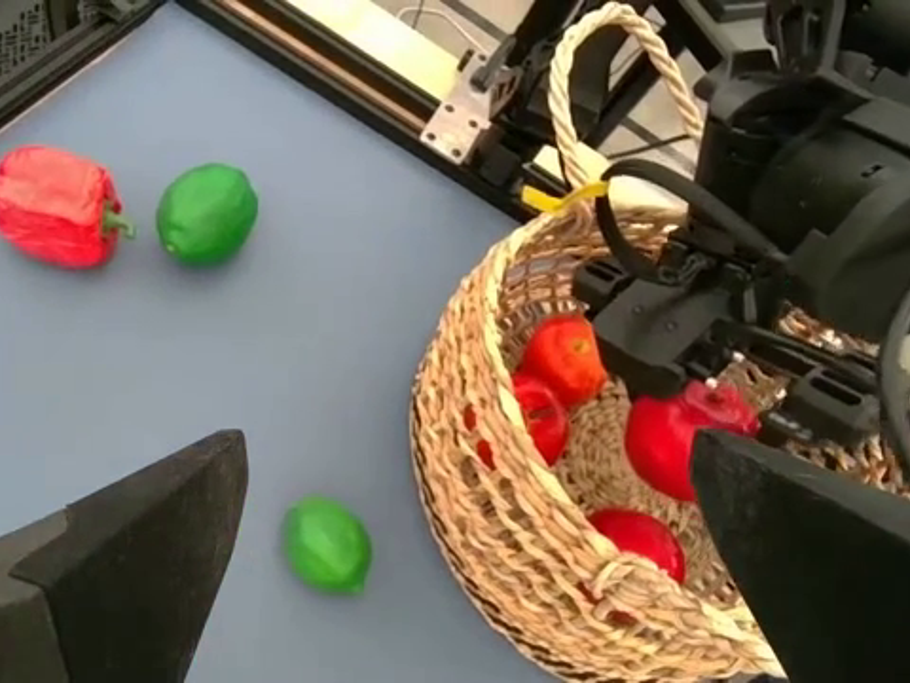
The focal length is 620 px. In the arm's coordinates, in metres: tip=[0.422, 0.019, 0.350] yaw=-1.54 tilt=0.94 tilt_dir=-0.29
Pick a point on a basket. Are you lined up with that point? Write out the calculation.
Basket: at (550, 581)
Going straight down, the gripper lands at: (216, 629)
Offset right in the image ~ 0.159 m
Offset up in the image ~ 0.019 m
Image right, in the arm's axes = (cos(yaw), sin(yaw)) = (cos(-1.54), sin(-1.54)) = (0.031, -1.000)
Image up, in the arm's axes = (-sin(yaw), cos(yaw)) = (1.000, 0.031)
Move = offset right * image right + offset up * image up = 0.159 * (0.031, -1.000) + 0.019 * (1.000, 0.031) = (0.024, -0.158) m
New position = tip + move = (0.422, 0.019) + (0.024, -0.158) = (0.446, -0.139) m
Distance to move = sqrt(0.024**2 + (-0.158)**2) = 0.160 m
Lined up (within 0.02 m)? 0.160 >= 0.02, so no
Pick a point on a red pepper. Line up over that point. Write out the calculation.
Red pepper: at (54, 200)
Going straight down, the gripper lands at: (216, 629)
Offset right in the image ~ -0.153 m
Offset up in the image ~ 0.249 m
Image right, in the arm's axes = (cos(yaw), sin(yaw)) = (cos(-1.54), sin(-1.54)) = (0.031, -1.000)
Image up, in the arm's axes = (-sin(yaw), cos(yaw)) = (1.000, 0.031)
Move = offset right * image right + offset up * image up = -0.153 * (0.031, -1.000) + 0.249 * (1.000, 0.031) = (0.244, 0.161) m
New position = tip + move = (0.422, 0.019) + (0.244, 0.161) = (0.666, 0.180) m
Distance to move = sqrt(0.244**2 + 0.161**2) = 0.292 m
Lined up to begin with (within 0.02 m)? 0.292 >= 0.02, so no
